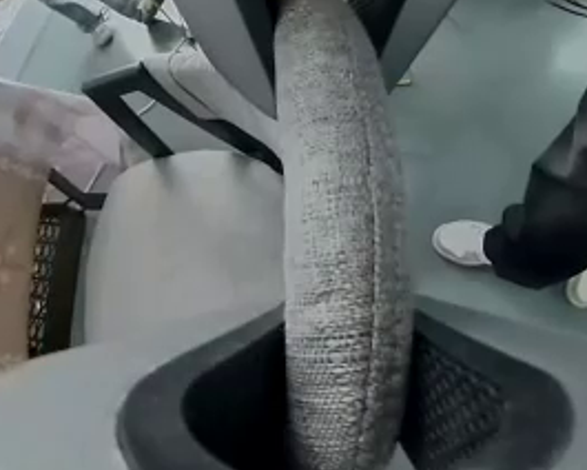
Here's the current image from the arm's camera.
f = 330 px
### Relative to the camera, is the surface at (x=366, y=83) nearer than the surface at (x=71, y=218)?
yes

### How far is the surface at (x=446, y=83) from where the picture was taken? Report lengths in cm. Round it.
87

### How far does the surface at (x=242, y=14) lie from the point of view of this shot? Report lengths in cm. Round it.
8

### is the surface at (x=315, y=182) closer than 7 cm to the camera
no

